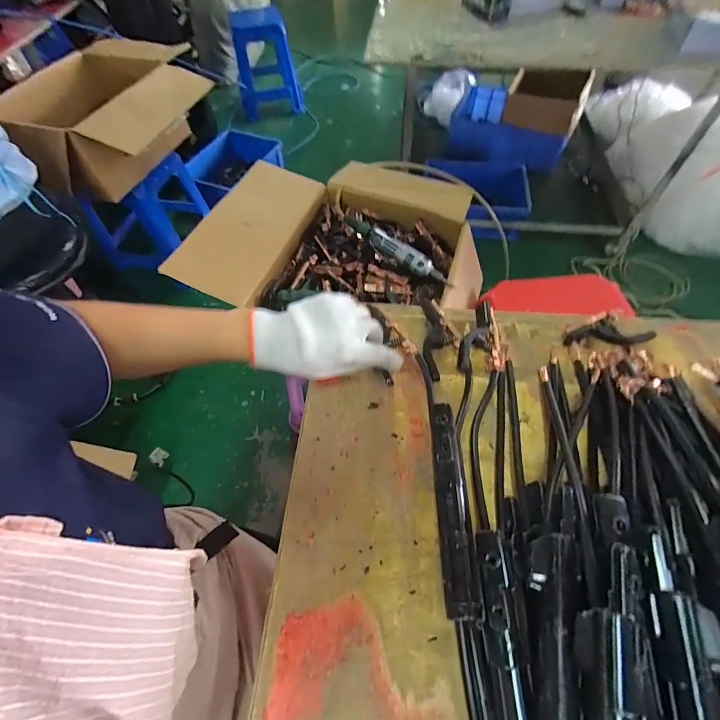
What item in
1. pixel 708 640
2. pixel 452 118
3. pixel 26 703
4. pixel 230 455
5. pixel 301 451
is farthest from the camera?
pixel 452 118

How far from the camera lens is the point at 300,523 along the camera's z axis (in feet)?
1.237

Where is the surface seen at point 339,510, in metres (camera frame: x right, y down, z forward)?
(-0.022, 0.159, 0.383)

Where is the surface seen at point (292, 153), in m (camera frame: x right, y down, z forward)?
(-0.436, -1.343, 2.362)

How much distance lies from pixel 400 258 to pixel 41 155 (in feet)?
3.693

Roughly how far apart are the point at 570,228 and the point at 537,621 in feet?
5.505

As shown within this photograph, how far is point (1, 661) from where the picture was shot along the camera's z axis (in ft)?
0.521

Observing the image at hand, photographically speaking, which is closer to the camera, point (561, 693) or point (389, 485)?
point (561, 693)

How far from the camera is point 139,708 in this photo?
0.653 ft

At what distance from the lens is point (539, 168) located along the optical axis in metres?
1.874

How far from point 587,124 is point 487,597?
237.2 cm

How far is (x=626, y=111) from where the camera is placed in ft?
5.397

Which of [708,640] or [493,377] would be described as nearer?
[708,640]

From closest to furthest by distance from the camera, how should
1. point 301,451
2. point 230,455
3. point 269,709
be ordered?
point 269,709 < point 301,451 < point 230,455

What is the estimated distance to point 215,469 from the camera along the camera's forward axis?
1.154 m

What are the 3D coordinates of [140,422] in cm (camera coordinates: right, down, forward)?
(-75.7, 21.5, 125.4)

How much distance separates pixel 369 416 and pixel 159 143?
1.163m

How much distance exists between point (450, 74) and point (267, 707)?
2.567m

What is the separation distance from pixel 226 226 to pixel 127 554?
733 mm

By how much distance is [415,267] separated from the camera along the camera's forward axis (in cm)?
74.1

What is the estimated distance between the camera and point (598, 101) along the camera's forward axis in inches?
82.54

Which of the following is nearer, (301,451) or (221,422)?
(301,451)

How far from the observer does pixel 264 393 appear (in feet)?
4.249
